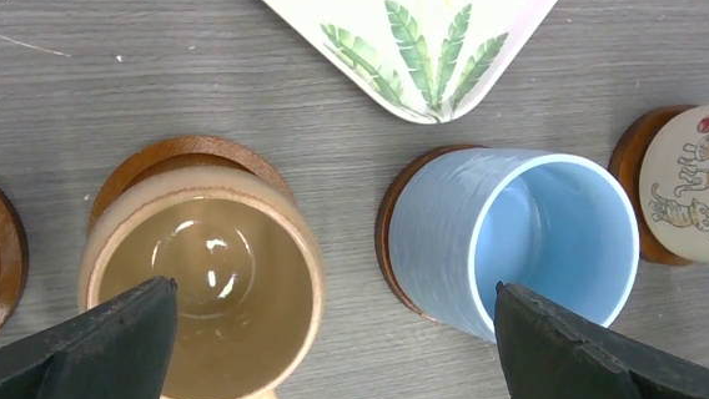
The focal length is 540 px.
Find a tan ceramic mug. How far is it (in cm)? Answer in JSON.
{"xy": [197, 223], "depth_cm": 27.8}
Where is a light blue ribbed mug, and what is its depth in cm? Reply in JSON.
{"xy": [554, 200], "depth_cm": 29.2}
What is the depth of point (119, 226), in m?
0.188
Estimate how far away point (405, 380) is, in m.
0.332
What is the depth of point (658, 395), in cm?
7.3
